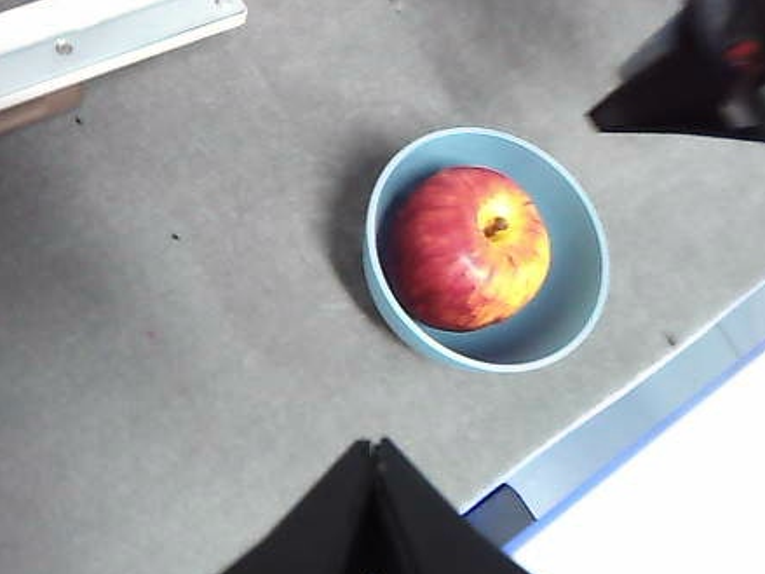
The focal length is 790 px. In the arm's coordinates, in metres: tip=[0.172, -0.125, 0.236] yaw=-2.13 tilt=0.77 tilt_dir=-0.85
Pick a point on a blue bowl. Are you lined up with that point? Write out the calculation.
Blue bowl: at (558, 320)
Where the gripper would land if it went straight down: (232, 554)
Error right in the image ≈ 0.145 m
Error up in the image ≈ 0.106 m
Image right, in the arm's axes = (cos(yaw), sin(yaw)) = (cos(-2.13), sin(-2.13)) = (-0.531, -0.848)
Image up, in the arm's axes = (-sin(yaw), cos(yaw)) = (0.848, -0.531)
Move = error right × image right + error up × image up = 0.145 × (-0.531, -0.848) + 0.106 × (0.848, -0.531) = (0.013, -0.179) m
New position = tip + move = (0.172, -0.125) + (0.013, -0.179) = (0.185, -0.304) m
Length of the move = √(0.013² + (-0.179)²) = 0.179 m
Lined up (within 0.02 m)? 0.179 ≥ 0.02, so no
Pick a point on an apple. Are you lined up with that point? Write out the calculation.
Apple: at (469, 234)
Where the gripper would land if it went straight down: (232, 554)
Error right in the image ≈ 0.089 m
Error up in the image ≈ 0.131 m
Image right, in the arm's axes = (cos(yaw), sin(yaw)) = (cos(-2.13), sin(-2.13)) = (-0.531, -0.848)
Image up, in the arm's axes = (-sin(yaw), cos(yaw)) = (0.848, -0.531)
Move = error right × image right + error up × image up = 0.089 × (-0.531, -0.848) + 0.131 × (0.848, -0.531) = (0.064, -0.145) m
New position = tip + move = (0.172, -0.125) + (0.064, -0.145) = (0.236, -0.270) m
Length of the move = √(0.064² + (-0.145)²) = 0.158 m
Lined up (within 0.02 m)? 0.158 ≥ 0.02, so no
